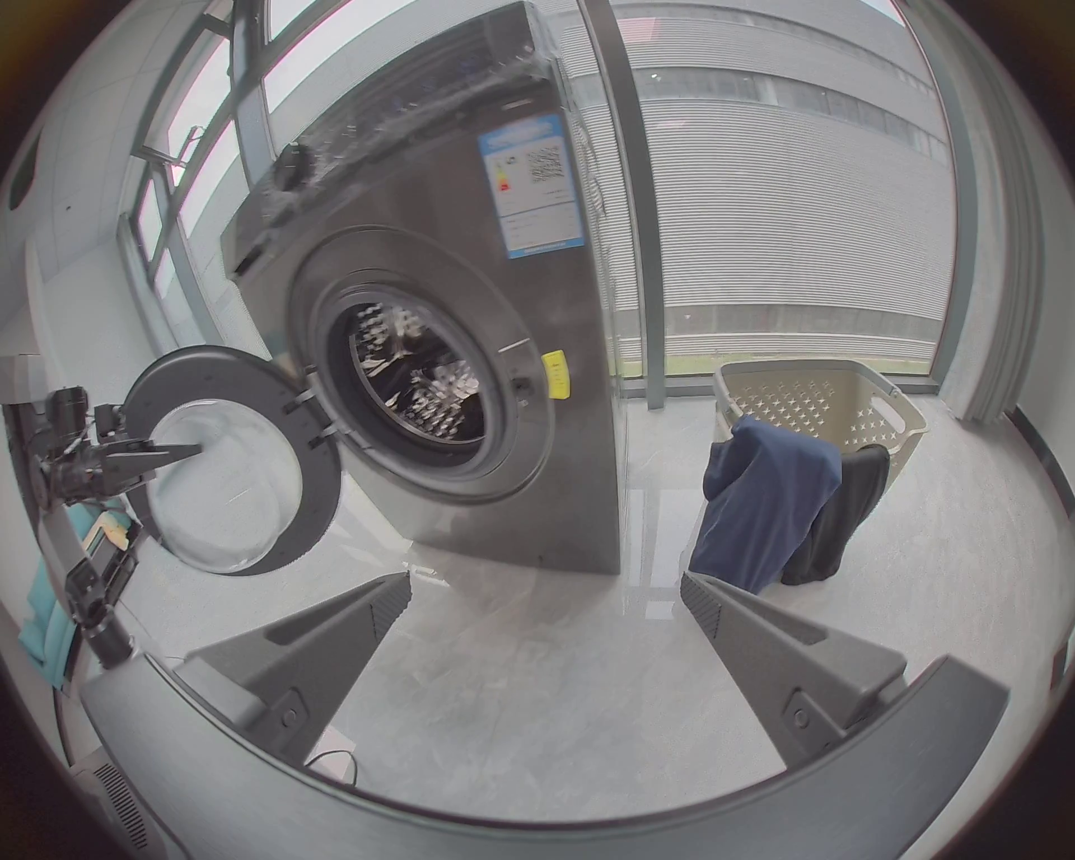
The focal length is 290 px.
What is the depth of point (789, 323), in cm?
81.9
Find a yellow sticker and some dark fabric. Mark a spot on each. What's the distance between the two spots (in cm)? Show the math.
Yellow sticker: pixel (557, 374), depth ≈ 29.6 cm
Dark fabric: pixel (767, 482), depth ≈ 31.2 cm
Offset in the image plane ≈ 30.1 cm
Depth offset = 31.2 - 29.6 = 1.6 cm
Total distance = sqrt(offset in the image plane^2 + depth offset^2) = sqrt(30.1^2 + 1.6^2) = 30.1 cm
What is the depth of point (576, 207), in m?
0.19
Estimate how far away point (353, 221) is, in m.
0.23
